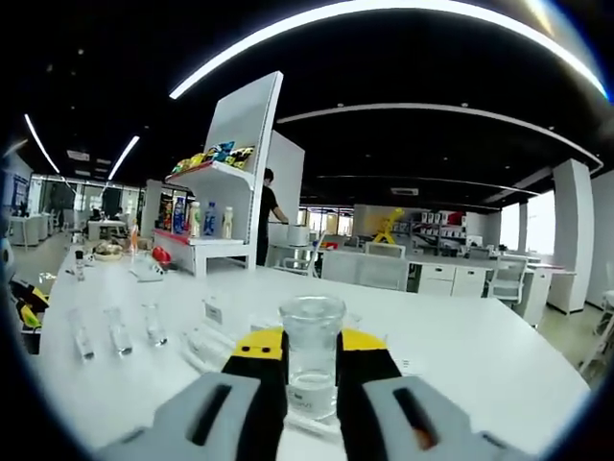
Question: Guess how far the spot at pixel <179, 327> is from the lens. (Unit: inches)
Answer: 14.3 in

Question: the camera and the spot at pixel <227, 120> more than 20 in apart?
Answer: Yes

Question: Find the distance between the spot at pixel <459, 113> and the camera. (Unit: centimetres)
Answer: 195.4 cm

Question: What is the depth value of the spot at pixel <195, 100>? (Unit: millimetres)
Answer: 2236 mm

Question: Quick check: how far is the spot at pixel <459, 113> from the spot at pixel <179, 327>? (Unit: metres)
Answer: 3.418 m

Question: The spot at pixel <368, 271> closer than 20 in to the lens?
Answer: No

